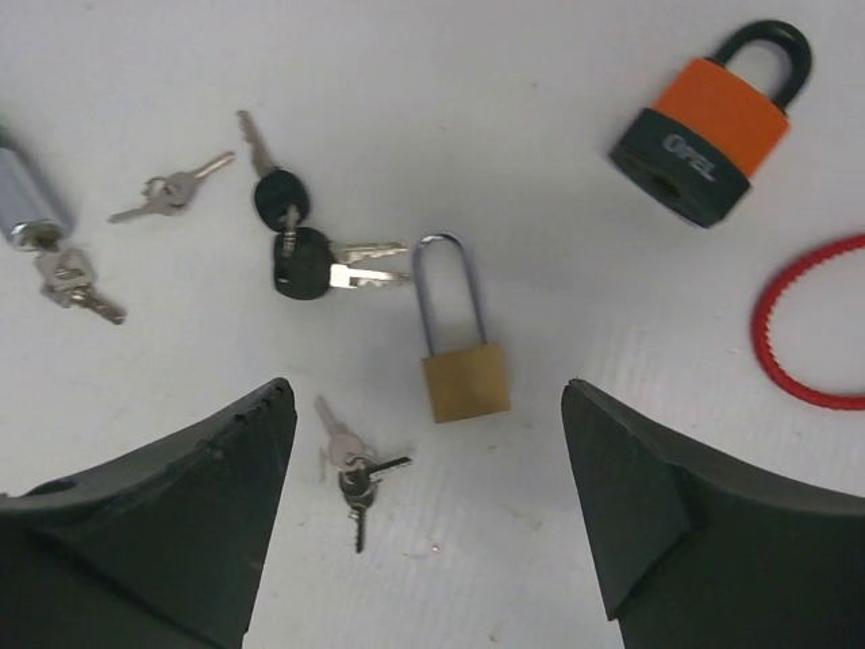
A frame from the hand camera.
(1) If someone slid the small key at (314, 271) farther out on the gripper's same side, would it move left or right as seen by the camera?
Solution: left
(2) Were the orange padlock at (692, 149) moved across to the gripper's other side, would it appear right of the gripper in the image?
Solution: no
(3) Where should a robot be, left or right of the orange padlock at (692, 149), to pull it away from the side edge of the picture it's nearest?
Solution: left
(4) To shift a digital zoom from framing the thin silver key at (262, 161) to framing the brass padlock at (466, 379), which horizontal direction must the view pan in the image, left or right?
Solution: right
(5) If the camera were centred on the small key at (314, 271) and should pan to centre the brass padlock at (466, 379), which pan direction would be an error, left or right?
Solution: left
